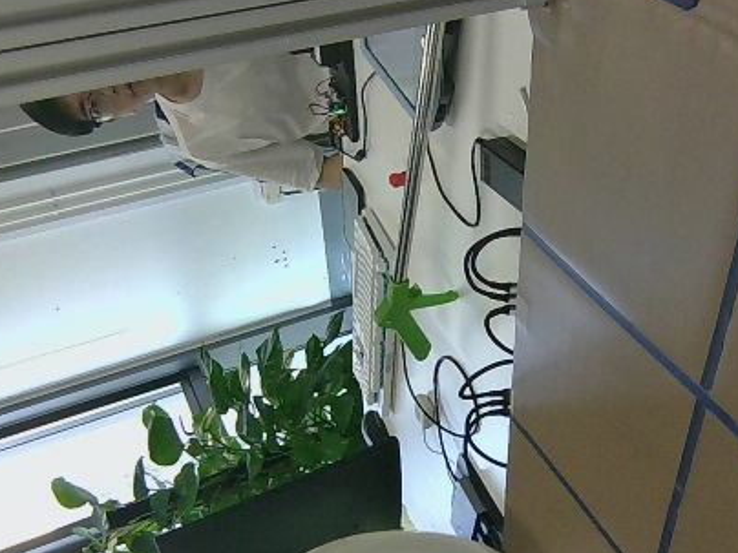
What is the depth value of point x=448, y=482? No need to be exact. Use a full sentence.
Measured from the camera, point x=448, y=482 is 1.4 m away.
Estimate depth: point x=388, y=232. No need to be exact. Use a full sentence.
The scene depth at point x=388, y=232 is 1.3 m.
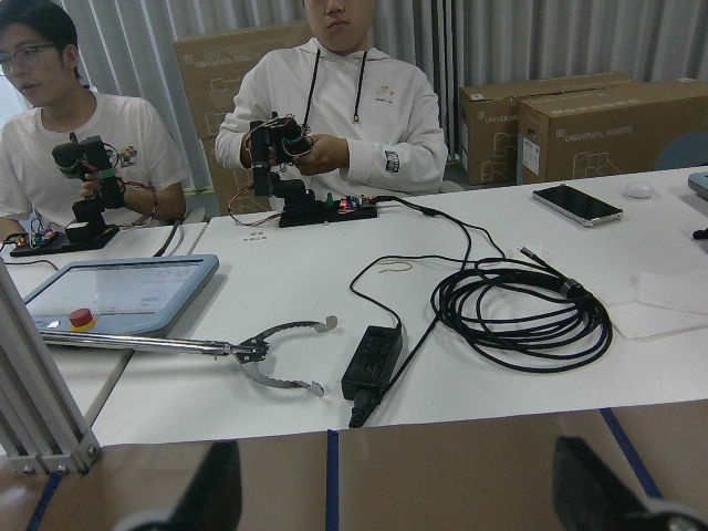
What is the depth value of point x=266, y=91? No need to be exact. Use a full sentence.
Measured from the camera, point x=266, y=91 is 1.4 m away.
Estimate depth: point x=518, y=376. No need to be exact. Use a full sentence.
The scene depth at point x=518, y=376 is 0.6 m.
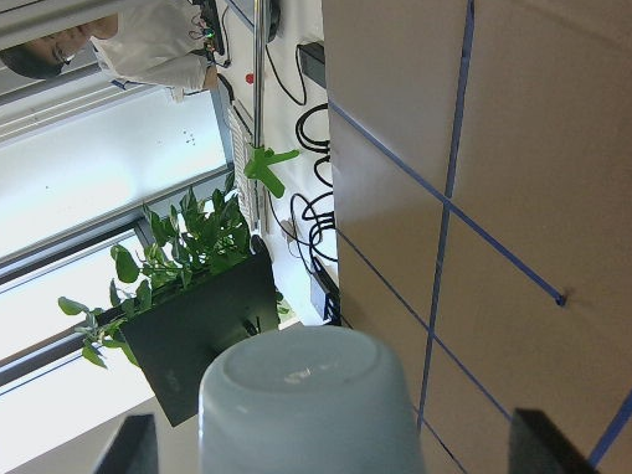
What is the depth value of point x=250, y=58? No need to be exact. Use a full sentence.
Measured from the camera, point x=250, y=58 is 1.2 m away.
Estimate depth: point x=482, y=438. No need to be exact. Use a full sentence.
The scene depth at point x=482, y=438 is 0.8 m.
